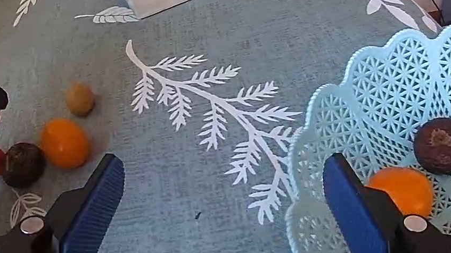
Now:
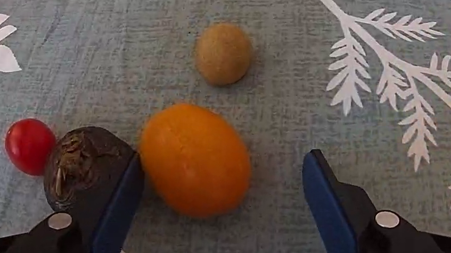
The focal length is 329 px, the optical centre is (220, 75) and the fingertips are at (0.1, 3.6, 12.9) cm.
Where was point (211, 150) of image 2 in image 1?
[69, 136]
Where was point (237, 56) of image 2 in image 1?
[84, 97]
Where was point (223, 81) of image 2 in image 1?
[80, 112]
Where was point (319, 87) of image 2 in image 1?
[127, 104]
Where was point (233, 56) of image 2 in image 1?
[82, 97]
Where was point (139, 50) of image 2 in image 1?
[43, 109]
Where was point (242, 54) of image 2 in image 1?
[87, 96]
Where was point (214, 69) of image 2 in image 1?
[73, 106]
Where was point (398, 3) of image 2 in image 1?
[179, 51]
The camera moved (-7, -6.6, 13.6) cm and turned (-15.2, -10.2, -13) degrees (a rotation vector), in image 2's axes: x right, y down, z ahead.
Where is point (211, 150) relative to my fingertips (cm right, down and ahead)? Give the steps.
In image 1: (69, 136)
Lens distortion: significant, but it mostly cancels in the depth
With the camera's turn undone = (69, 136) rotated by (15.2, 10.2, 13) degrees = (136, 21)
Disparity in y = 21 - 150 = -129 px
Pixels from centre = 21 - 75 = -54 px
Depth = (focal length * move down - pixels from centre * move ahead) / disparity = (329 * (-6.6) - (-54) * 13.6) / (-129) = (-2171.4 - (-734.4)) / (-129) = -1437 / (-129) = 11.1 cm
Right of the camera = (x - centre x) * depth / focal length = (211 - 220) * 11.1 / 329 = -0.3 cm
Down from the camera = (y - centre y) * depth / focal length = (150 - 75) * 11.1 / 329 = 2.5 cm
Offset = (right, down, depth) - fingertips = (-0.3, 2.5, 11.1) - (0.1, 3.6, 12.9) = (-0.4, -1.1, -1.8) cm
Between the fingers? maybe
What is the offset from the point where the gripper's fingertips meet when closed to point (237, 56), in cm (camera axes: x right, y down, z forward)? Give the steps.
In image 1: (84, 97)
Lens distortion: too large to triangulate
Depth by eye ~ 13.9 cm
Right of the camera = (x - centre x) * depth / focal length = (237 - 220) * 13.9 / 329 = 0.7 cm
Down from the camera = (y - centre y) * depth / focal length = (56 - 75) * 13.9 / 329 = -0.8 cm
Offset = (right, down, depth) - fingertips = (0.7, -0.8, 13.9) - (0.1, 3.6, 12.9) = (0.6, -4.4, 1.0) cm
Between the fingers? no
